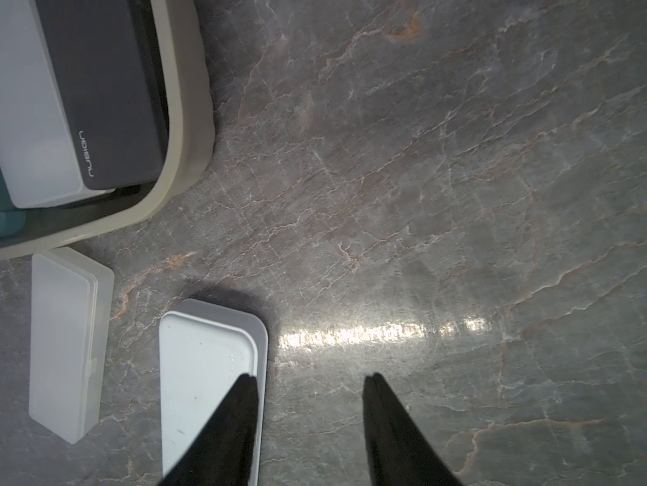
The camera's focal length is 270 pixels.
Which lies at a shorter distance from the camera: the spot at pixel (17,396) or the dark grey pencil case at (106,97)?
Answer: The dark grey pencil case at (106,97)
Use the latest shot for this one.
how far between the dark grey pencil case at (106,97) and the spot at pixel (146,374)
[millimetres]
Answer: About 242 millimetres
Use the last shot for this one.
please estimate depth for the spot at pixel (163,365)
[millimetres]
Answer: About 220 millimetres
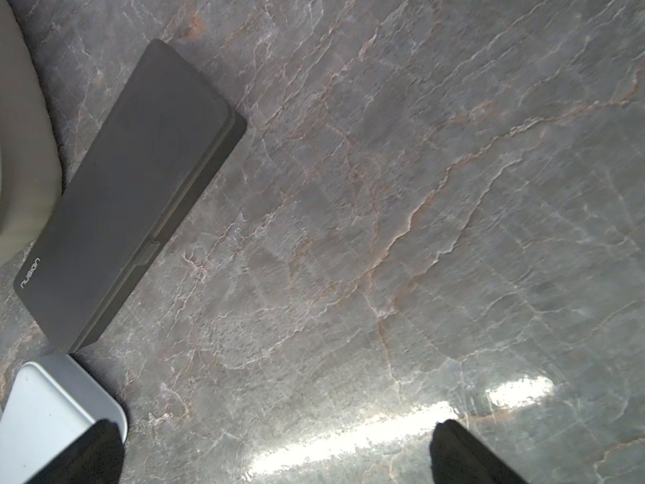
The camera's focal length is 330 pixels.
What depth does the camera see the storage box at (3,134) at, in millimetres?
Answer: About 180 millimetres
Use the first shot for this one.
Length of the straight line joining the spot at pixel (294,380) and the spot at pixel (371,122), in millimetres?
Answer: About 201 millimetres
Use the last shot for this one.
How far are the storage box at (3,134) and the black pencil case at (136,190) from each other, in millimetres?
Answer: About 93 millimetres
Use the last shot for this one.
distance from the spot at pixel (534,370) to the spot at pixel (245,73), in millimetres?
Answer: About 211 millimetres
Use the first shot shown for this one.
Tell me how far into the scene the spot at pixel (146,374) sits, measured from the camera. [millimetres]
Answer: About 270 millimetres
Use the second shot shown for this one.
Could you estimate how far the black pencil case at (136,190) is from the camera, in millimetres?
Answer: About 185 millimetres
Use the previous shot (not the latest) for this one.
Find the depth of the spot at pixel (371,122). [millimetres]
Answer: About 181 millimetres
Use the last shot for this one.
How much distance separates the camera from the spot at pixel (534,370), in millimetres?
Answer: About 172 millimetres
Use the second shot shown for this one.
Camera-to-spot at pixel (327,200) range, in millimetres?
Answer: About 189 millimetres
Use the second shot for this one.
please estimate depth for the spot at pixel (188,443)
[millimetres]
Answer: About 209 millimetres
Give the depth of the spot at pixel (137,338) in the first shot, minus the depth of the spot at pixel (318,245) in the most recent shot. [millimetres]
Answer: 72 millimetres
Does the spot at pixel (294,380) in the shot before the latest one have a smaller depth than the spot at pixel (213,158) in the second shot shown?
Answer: No
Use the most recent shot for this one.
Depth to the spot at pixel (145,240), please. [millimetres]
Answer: About 185 millimetres
